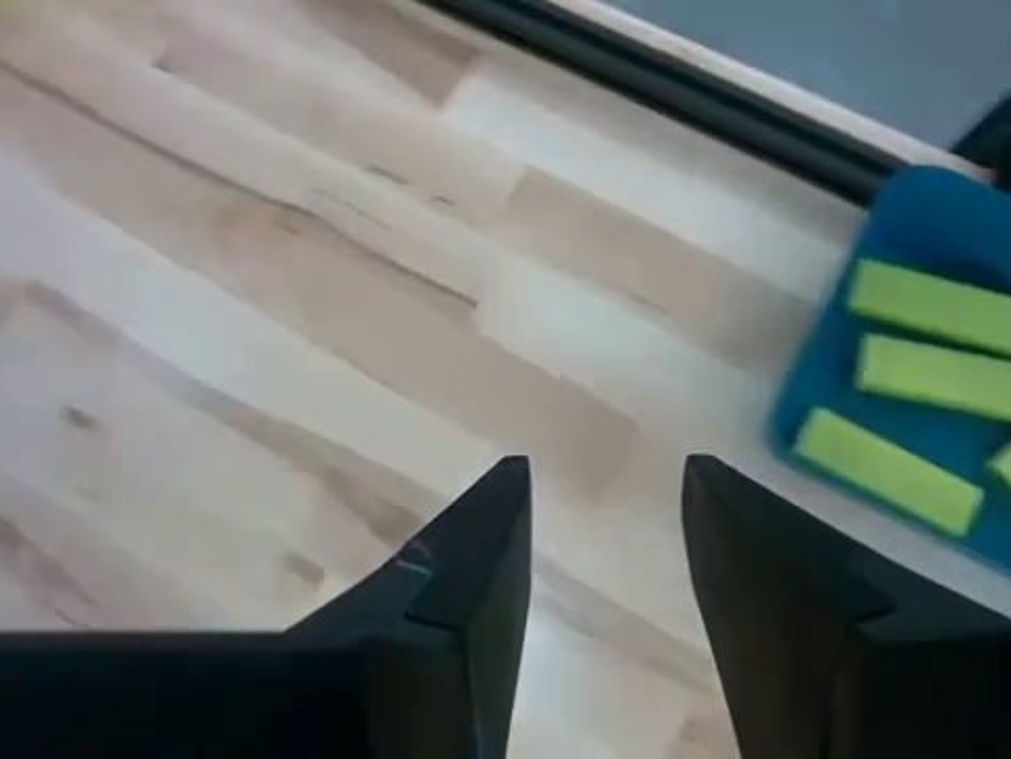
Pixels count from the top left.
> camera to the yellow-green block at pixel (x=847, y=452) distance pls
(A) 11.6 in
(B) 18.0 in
A
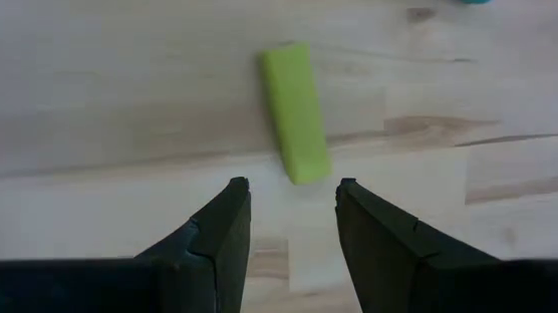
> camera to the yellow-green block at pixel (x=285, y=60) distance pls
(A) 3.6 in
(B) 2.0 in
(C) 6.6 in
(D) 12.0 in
C
